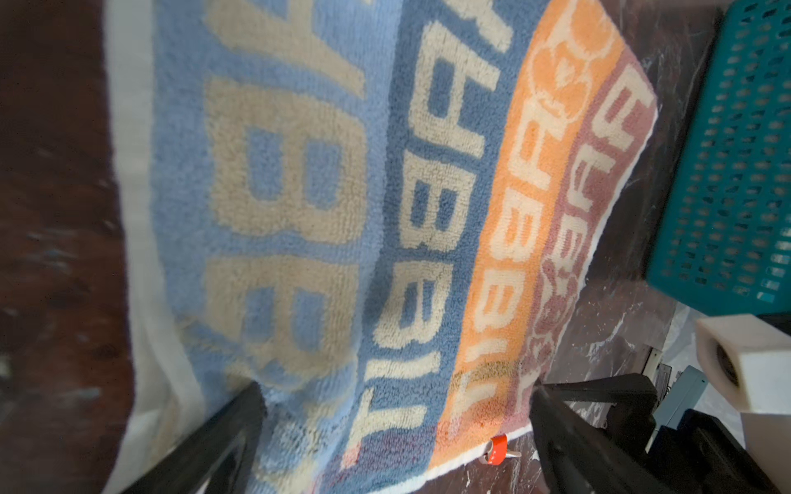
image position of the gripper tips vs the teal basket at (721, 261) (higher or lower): Lower.
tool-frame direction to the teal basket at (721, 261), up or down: Down.
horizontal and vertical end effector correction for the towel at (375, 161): 1 cm to the left / 7 cm up.
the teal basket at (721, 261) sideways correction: 31 cm to the right.
